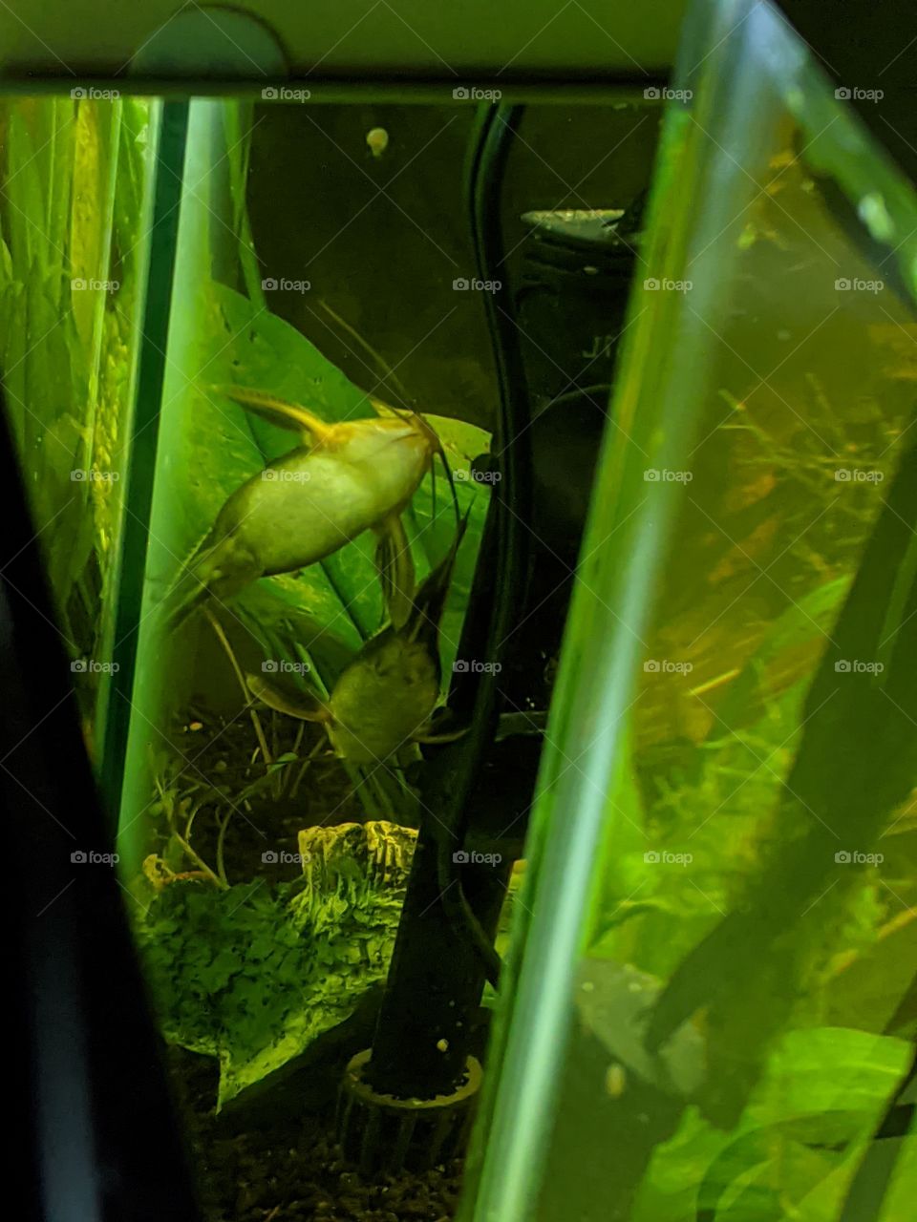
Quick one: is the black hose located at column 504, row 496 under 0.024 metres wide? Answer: Yes
